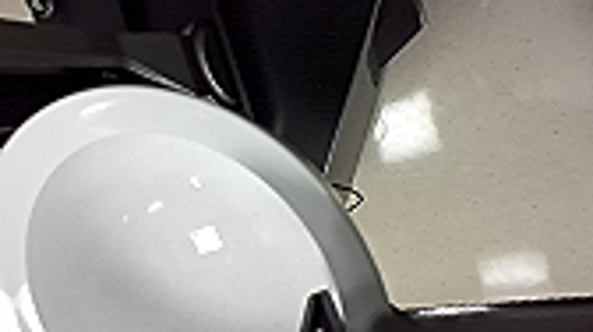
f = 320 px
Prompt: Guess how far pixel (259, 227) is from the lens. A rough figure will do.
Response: The camera is 14 cm from pixel (259, 227).

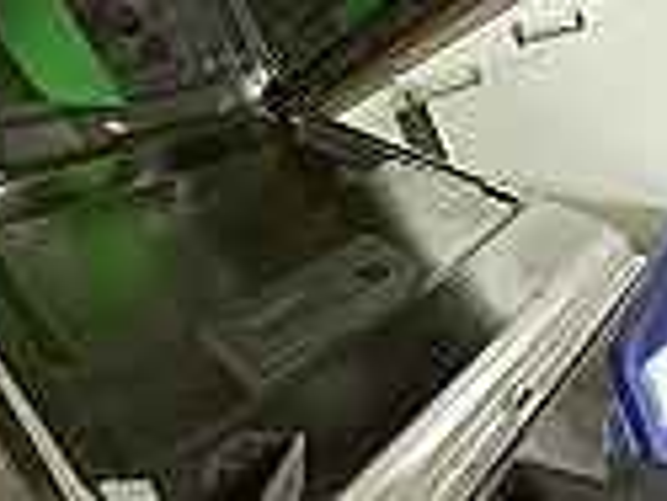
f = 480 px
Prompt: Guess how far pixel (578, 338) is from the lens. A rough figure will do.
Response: The camera is 42 cm from pixel (578, 338).

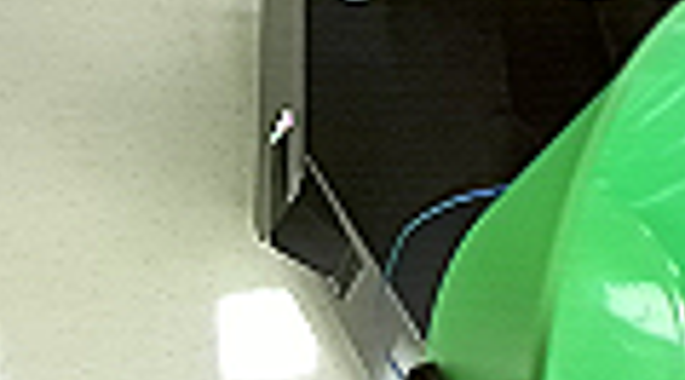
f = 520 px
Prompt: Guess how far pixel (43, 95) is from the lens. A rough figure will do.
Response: The camera is 74 cm from pixel (43, 95).

